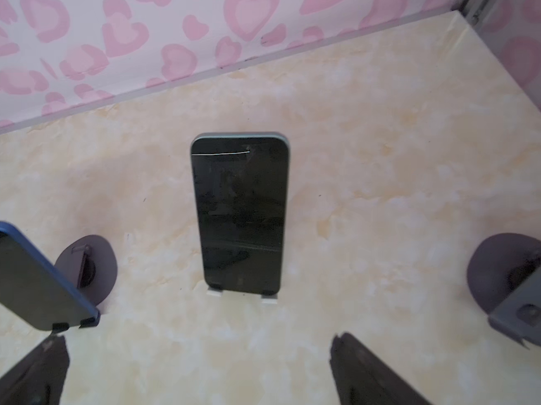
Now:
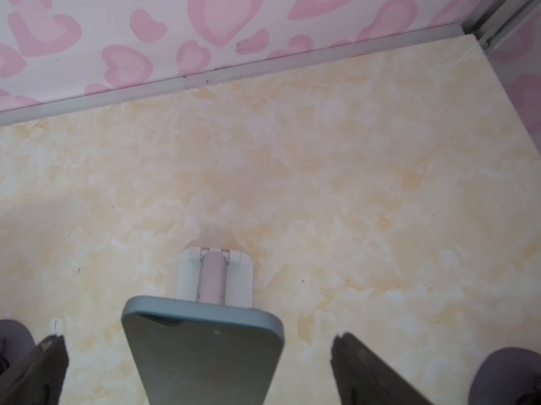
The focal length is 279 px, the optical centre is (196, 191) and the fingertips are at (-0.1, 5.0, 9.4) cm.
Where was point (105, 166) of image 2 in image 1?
[163, 130]
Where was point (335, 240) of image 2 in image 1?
[346, 165]
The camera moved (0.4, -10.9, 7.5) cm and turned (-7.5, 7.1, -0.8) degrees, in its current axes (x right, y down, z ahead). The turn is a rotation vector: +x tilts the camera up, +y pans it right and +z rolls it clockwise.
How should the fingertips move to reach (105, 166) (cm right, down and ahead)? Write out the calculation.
Same point in image 1: (163, 130)
Lens distortion: small
With the camera's turn undone = (163, 130) rotated by (7.5, -7.1, 0.8) degrees = (126, 88)
Shift in y = 88 − 166 = -78 px
Pixels from centre = 88 − 191 = -103 px
Depth = (focal length × move down − pixels from centre × move ahead) ÷ shift = (279 × (-10.9) − (-103) × 7.5) ÷ (-78) = (-3041.1 − (-772.5)) ÷ (-78) = -2268.6 ÷ (-78) = 29.1 cm
Right of the camera ≈ -9.5 cm
Down from the camera ≈ -2.4 cm
From the fingertips = (right, down, depth) − fingertips = (-9.5, -2.4, 29.1) − (-0.1, 5.0, 9.4) = (-9.4, -7.4, 19.7) cm
Between the fingers? no
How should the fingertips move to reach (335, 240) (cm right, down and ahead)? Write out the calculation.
Same point in image 1: (346, 165)
Lens distortion: small
With the camera's turn undone = (346, 165) rotated by (7.5, -7.1, 0.8) degrees = (307, 132)
Shift in y = 132 − 240 = -108 px
Pixels from centre = 132 − 191 = -59 px
Depth = (focal length × move down − pixels from centre × move ahead) ÷ shift = (279 × (-10.9) − (-59) × 7.5) ÷ (-108) = (-3041.1 − (-442.5)) ÷ (-108) = -2598.6 ÷ (-108) = 24.1 cm
Right of the camera ≈ 12.0 cm
Down from the camera ≈ 4.0 cm
From the fingertips = (right, down, depth) − fingertips = (12.0, 4.0, 24.1) − (-0.1, 5.0, 9.4) = (12.1, -1.0, 14.7) cm
Between the fingers? no
